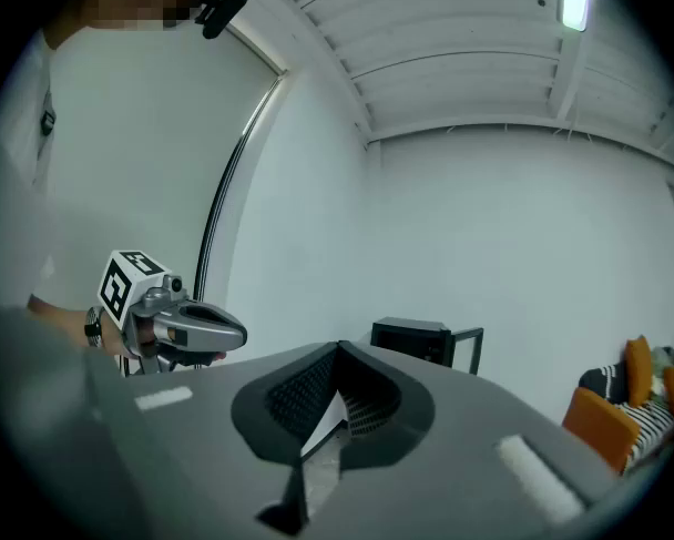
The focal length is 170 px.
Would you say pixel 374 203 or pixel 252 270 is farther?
pixel 374 203

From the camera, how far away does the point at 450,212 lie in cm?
114.9

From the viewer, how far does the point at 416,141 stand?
136.1cm

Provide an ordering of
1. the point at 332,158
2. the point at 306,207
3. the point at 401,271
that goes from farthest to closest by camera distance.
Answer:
the point at 401,271 → the point at 332,158 → the point at 306,207

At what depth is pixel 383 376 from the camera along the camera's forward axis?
0.069 meters

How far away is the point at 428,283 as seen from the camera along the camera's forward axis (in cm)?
117.6

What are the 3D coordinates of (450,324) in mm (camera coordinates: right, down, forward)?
(821, 402, 1054)

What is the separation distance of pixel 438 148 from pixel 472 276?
1.243 meters

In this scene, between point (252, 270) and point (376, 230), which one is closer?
point (252, 270)

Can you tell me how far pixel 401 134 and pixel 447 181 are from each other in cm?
79.2

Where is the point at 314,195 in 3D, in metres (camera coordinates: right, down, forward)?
(-0.126, -0.406, 0.866)

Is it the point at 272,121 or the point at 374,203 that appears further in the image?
the point at 374,203

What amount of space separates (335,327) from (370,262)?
634 millimetres

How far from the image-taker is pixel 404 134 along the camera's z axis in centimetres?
143.7

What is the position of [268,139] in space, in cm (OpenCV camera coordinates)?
(-29.6, -55.7, 57.7)

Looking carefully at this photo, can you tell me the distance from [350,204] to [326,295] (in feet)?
2.387

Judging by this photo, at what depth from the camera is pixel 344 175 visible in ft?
3.778

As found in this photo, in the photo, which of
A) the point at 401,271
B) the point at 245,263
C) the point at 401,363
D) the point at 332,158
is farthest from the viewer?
the point at 401,271

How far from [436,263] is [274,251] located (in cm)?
113.2

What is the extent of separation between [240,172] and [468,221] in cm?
152.1

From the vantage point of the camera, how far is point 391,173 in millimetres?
1444

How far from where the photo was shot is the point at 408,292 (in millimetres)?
1238

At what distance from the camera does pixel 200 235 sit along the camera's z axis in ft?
1.932
